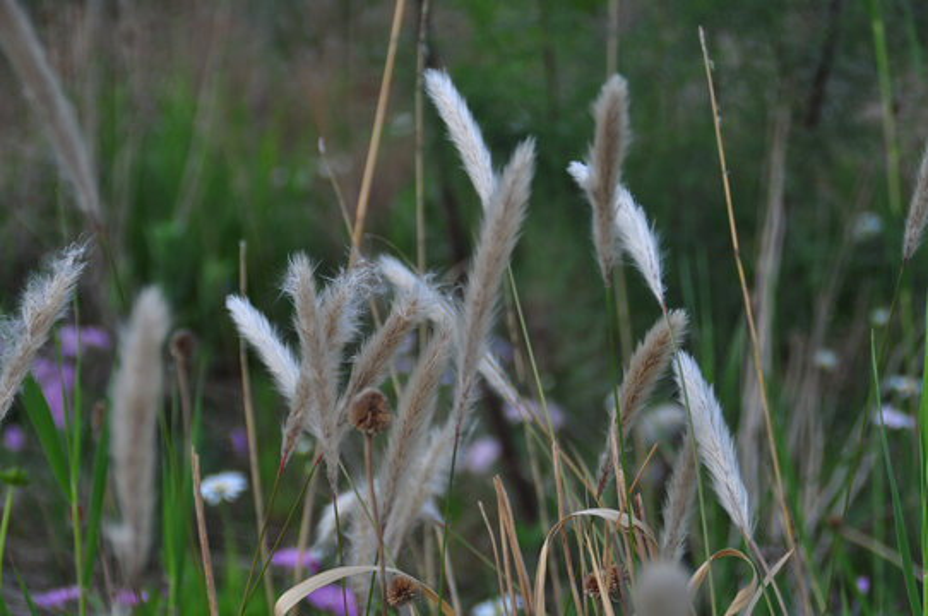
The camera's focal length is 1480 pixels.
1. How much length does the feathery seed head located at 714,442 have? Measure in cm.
8.0 cm
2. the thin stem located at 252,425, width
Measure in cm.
0.3 cm
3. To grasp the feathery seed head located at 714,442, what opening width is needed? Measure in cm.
1.4 cm
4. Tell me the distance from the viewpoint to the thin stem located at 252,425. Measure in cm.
74.7 cm
